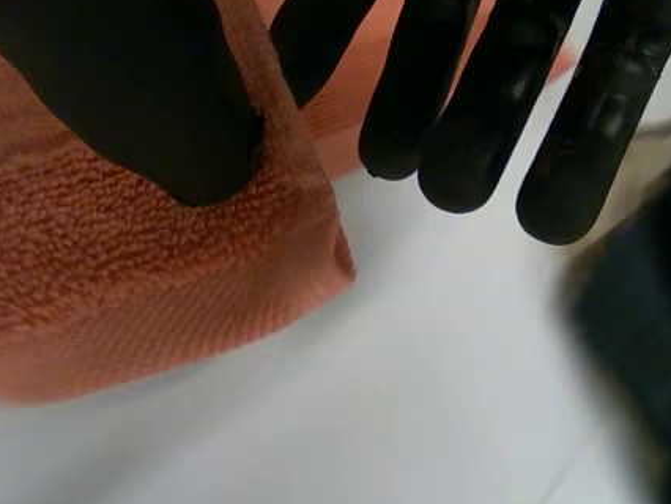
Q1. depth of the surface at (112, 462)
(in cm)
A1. 16.5 cm

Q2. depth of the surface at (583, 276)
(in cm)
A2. 28.5 cm

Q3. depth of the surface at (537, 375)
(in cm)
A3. 26.6 cm

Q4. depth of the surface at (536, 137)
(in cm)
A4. 29.8 cm

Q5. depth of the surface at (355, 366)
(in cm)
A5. 21.2 cm

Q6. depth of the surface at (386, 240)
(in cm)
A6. 23.1 cm

